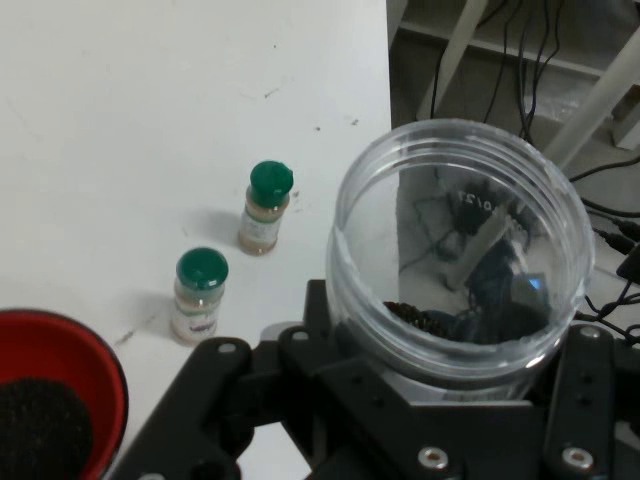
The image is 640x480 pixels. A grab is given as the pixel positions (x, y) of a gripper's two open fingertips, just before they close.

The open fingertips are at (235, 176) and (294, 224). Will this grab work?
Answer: Yes

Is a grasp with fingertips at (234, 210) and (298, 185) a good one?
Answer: Yes

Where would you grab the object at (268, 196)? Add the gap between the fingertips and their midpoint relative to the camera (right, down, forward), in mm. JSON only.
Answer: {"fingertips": [[233, 189], [300, 206]], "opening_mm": 59, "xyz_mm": [-46, -36, 522]}

